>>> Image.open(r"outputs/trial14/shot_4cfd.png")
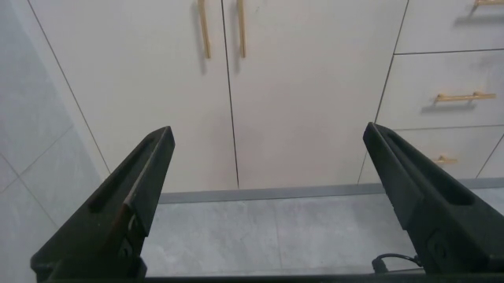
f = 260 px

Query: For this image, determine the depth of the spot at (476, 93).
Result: 69.1 cm.
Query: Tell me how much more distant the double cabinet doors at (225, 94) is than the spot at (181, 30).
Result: 9.8 cm.
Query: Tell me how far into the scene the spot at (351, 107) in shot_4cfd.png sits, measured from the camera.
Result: 69.3 cm.
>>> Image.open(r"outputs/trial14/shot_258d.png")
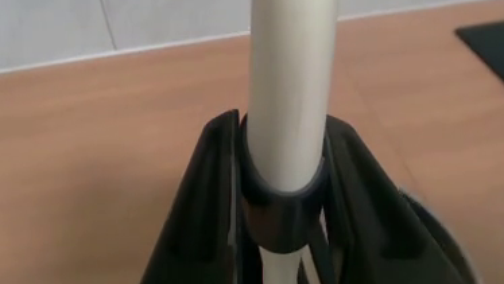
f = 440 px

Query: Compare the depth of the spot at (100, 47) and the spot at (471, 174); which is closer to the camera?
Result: The spot at (471, 174).
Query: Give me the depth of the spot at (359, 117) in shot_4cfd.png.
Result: 71.4 cm.
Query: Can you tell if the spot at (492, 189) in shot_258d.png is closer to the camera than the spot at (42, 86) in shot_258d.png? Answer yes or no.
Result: Yes.
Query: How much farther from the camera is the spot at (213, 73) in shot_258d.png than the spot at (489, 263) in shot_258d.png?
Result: 17.6 cm.
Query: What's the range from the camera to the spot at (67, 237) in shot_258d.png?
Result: 40.3 cm.
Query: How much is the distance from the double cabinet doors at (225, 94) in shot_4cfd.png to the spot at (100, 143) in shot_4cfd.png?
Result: 37.9 cm.
